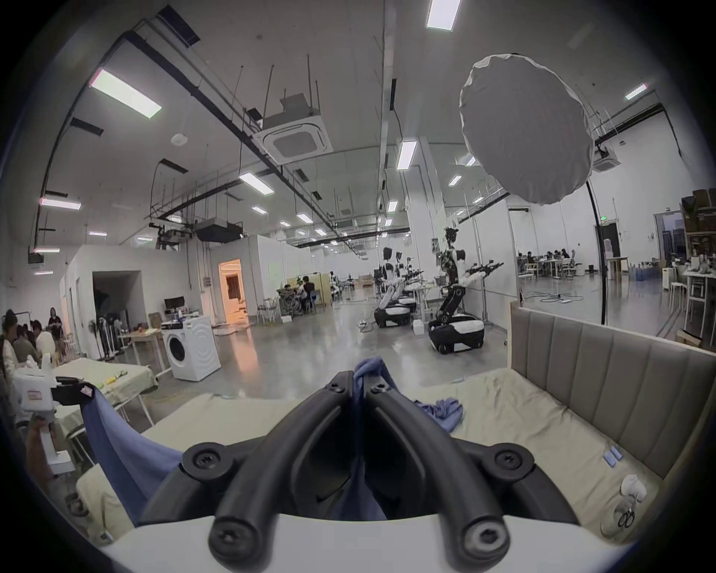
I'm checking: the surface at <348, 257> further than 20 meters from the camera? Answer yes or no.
no
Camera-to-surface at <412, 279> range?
about 4.43 meters
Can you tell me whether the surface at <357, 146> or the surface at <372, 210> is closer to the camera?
the surface at <357, 146>
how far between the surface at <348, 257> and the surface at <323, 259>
about 0.97 meters
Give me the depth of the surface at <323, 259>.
about 8.31 meters
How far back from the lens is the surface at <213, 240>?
about 6.46 meters
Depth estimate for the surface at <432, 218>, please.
about 5.99 meters
